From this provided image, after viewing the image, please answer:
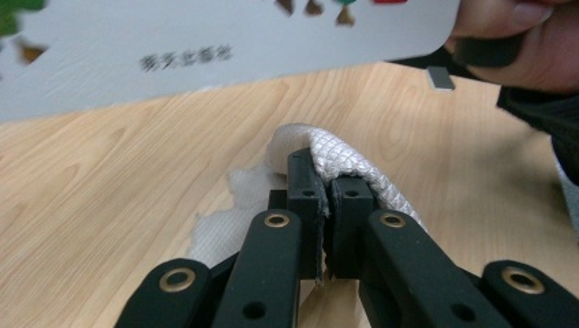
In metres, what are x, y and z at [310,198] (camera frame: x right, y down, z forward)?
(0.006, 0.009, 0.081)

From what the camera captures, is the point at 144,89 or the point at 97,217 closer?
the point at 144,89

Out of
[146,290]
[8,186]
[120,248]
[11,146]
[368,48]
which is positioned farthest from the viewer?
[11,146]

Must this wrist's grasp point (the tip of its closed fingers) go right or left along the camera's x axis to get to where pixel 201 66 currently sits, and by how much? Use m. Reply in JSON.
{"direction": "left", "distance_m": 0.036}

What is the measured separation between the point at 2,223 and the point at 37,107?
175 millimetres

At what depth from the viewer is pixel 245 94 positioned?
300 millimetres

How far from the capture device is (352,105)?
288 mm

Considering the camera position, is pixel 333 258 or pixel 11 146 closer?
pixel 333 258

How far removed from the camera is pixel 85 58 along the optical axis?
0.250 ft

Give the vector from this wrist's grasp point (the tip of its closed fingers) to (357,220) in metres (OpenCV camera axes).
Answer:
(0.009, 0.008, -0.032)

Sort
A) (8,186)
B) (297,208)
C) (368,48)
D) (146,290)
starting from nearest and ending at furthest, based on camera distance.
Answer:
(146,290)
(297,208)
(368,48)
(8,186)

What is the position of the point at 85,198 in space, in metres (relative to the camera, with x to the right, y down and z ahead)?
(-0.144, 0.024, 0.208)

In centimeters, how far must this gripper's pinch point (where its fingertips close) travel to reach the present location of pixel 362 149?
14.2

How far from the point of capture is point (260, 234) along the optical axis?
68 millimetres

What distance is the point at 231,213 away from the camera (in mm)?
195

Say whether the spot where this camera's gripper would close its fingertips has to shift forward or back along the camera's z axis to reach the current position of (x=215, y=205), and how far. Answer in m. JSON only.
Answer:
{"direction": "forward", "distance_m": 0.091}

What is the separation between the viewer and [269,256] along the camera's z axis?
61mm

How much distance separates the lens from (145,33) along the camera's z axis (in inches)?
3.10

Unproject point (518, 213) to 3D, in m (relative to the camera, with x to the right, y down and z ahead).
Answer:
(0.157, 0.034, 0.202)

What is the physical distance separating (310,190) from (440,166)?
0.611ft

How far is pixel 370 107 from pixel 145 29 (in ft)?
0.789

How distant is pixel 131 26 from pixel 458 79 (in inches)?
13.33

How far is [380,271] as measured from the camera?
6.9 cm

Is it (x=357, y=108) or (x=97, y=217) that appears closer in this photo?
(x=97, y=217)

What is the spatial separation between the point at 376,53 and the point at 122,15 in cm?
8.1

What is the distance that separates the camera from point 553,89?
13.3 cm

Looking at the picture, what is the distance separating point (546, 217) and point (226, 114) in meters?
0.261
